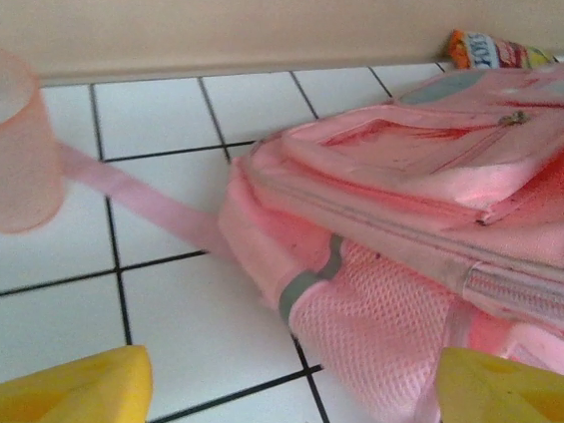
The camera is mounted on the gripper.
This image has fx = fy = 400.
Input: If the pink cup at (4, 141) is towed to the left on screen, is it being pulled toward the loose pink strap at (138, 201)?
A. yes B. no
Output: B
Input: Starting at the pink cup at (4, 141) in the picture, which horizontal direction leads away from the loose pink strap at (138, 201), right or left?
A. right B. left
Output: B
